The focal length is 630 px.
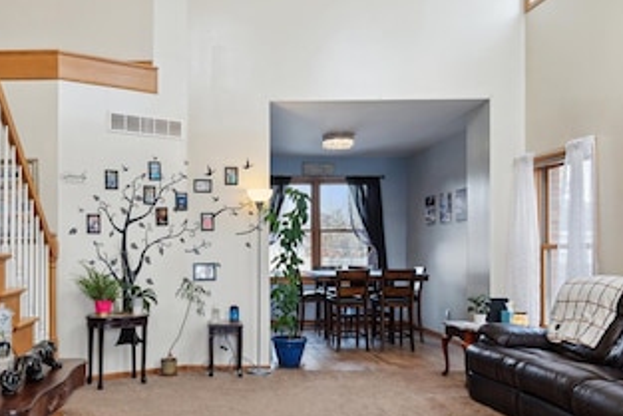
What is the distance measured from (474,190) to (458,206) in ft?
3.60

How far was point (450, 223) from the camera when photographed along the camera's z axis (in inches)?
336

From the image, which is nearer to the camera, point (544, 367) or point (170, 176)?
point (544, 367)

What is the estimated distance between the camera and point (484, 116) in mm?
6832

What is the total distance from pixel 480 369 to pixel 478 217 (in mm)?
2362

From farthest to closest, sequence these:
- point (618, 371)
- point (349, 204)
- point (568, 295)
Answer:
point (349, 204) → point (568, 295) → point (618, 371)

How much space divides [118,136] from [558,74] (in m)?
3.94

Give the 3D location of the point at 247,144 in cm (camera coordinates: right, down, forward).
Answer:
(-66, -63, 636)

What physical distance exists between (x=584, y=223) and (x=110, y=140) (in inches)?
159

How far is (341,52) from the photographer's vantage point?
652 centimetres

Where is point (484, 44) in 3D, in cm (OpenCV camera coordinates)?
(163, -159, 673)

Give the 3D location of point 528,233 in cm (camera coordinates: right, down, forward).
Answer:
(191, 25, 625)

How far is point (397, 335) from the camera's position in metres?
8.54

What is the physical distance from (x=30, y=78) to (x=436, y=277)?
19.5 ft

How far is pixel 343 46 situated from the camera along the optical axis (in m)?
6.52

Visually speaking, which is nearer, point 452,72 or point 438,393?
point 438,393

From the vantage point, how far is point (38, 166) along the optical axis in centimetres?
523

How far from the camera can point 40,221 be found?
379 cm

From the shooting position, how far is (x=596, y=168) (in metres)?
5.52

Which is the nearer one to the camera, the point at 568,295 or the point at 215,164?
the point at 568,295

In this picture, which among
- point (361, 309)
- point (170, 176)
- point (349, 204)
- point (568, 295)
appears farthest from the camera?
point (349, 204)

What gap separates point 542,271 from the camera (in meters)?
6.34

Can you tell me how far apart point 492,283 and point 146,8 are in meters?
4.35
